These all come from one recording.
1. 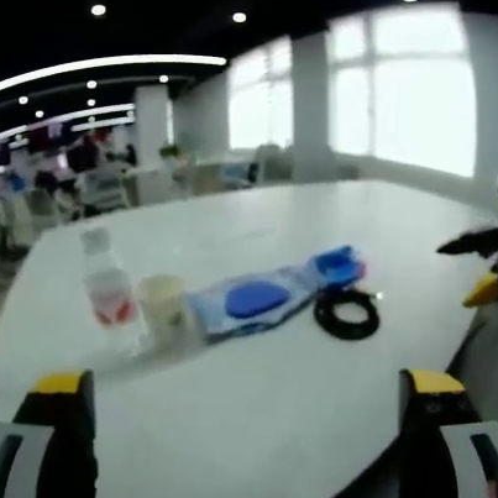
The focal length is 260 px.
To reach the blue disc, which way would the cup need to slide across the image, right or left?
Right.
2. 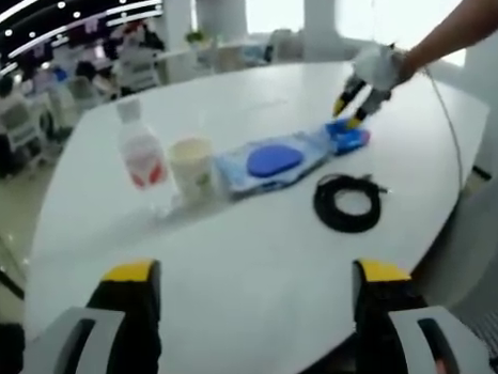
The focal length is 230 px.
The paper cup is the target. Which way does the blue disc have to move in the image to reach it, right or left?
Left.
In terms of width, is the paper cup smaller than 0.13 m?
Yes.
